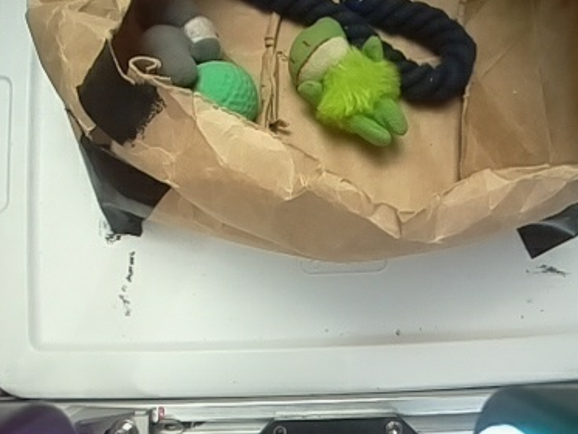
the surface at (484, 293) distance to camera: 11 in
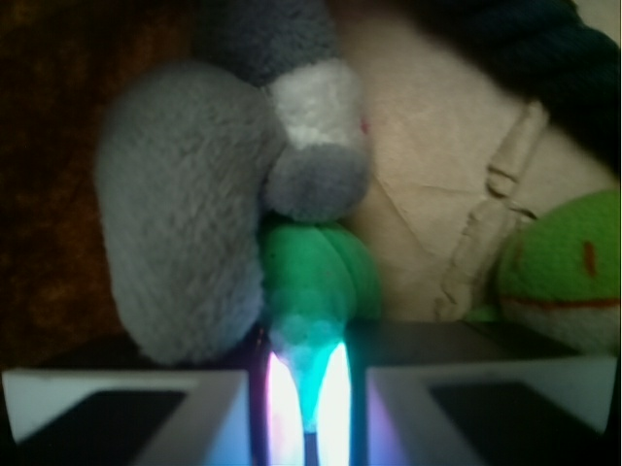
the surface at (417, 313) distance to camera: 4 in
